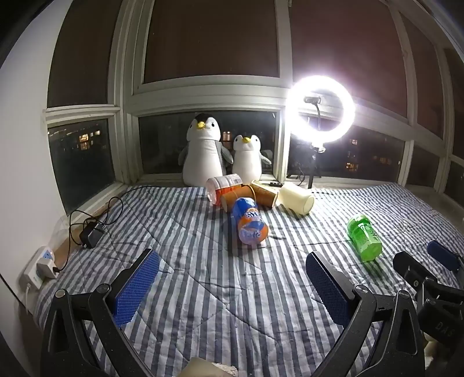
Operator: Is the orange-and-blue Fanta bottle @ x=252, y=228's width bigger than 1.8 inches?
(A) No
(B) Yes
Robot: (B) Yes
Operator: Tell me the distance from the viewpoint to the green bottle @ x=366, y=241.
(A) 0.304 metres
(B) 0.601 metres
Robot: (A) 0.304 metres
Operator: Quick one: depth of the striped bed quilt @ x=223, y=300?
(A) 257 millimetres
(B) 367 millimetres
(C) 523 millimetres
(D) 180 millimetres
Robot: (A) 257 millimetres
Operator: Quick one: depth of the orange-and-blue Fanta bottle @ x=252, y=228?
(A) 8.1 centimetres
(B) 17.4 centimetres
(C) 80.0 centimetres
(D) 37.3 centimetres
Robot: (D) 37.3 centimetres
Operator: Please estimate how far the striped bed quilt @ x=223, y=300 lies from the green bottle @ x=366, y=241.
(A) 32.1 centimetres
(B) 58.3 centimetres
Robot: (A) 32.1 centimetres
